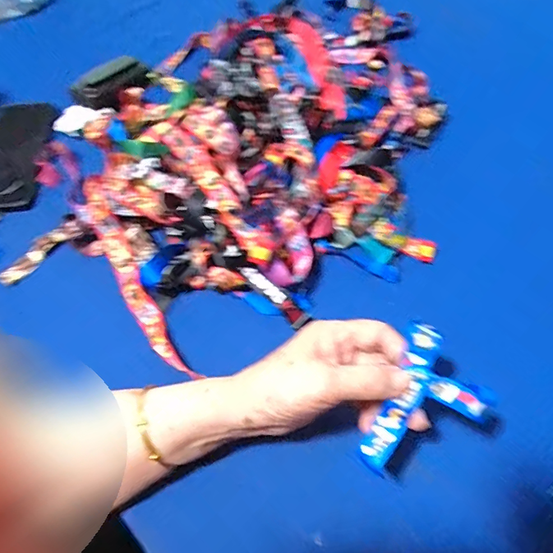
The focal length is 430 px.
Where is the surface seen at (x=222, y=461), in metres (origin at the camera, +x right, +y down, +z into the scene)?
(-0.047, 0.160, 0.374)

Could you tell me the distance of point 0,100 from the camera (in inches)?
24.27

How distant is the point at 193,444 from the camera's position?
33.0cm

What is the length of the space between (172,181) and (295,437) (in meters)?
0.27

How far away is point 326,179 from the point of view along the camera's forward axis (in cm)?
46.2

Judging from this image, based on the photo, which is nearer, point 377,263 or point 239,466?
point 239,466

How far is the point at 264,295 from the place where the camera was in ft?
1.41

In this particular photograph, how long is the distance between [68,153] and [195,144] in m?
0.19

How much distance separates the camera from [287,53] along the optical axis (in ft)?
1.86

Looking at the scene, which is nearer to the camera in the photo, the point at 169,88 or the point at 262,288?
the point at 262,288

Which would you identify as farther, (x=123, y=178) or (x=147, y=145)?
(x=147, y=145)

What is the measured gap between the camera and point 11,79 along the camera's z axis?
2.767 ft

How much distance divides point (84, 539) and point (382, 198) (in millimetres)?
403

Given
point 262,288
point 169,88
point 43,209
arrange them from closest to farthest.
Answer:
point 262,288, point 43,209, point 169,88

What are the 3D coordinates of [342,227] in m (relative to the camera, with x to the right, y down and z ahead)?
(0.070, -0.051, 0.453)

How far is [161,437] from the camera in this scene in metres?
0.33

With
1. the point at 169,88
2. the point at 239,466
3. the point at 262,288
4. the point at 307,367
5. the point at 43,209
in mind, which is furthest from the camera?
the point at 169,88

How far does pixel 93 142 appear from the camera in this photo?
1.752 ft

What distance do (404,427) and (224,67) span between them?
0.47 metres

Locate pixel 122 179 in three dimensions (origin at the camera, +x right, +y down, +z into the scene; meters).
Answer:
(-0.161, -0.102, 0.453)

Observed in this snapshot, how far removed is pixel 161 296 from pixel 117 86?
1.012ft

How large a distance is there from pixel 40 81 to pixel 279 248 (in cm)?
77.5

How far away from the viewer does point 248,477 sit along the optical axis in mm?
371
